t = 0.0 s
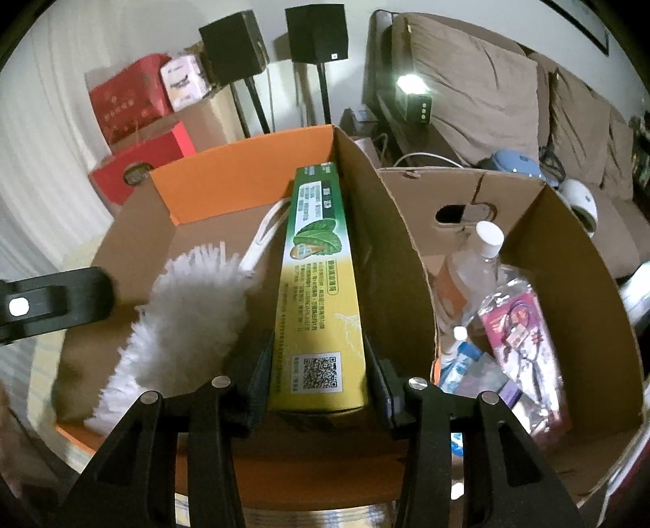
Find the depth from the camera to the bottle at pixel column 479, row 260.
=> roughly 7 in
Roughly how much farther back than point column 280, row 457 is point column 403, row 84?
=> roughly 12 in
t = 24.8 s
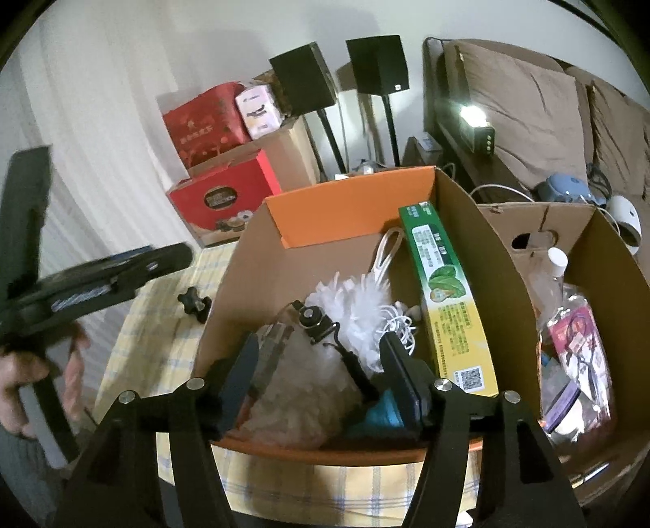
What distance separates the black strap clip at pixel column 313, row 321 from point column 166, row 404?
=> roughly 6 in
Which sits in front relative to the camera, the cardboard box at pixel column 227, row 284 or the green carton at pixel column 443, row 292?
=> the green carton
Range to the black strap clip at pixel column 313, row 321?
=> roughly 8 in
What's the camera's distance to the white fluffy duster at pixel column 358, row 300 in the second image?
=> roughly 8 in
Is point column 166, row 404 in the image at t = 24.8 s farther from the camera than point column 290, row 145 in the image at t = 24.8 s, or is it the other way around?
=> point column 290, row 145 in the image at t = 24.8 s
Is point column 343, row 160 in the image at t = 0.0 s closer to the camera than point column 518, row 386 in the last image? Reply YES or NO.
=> NO
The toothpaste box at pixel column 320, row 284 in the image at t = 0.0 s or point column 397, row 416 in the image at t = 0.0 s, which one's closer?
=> point column 397, row 416 in the image at t = 0.0 s
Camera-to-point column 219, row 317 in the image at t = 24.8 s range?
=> roughly 9 in
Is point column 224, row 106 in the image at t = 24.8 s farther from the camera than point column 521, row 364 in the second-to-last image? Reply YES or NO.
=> YES
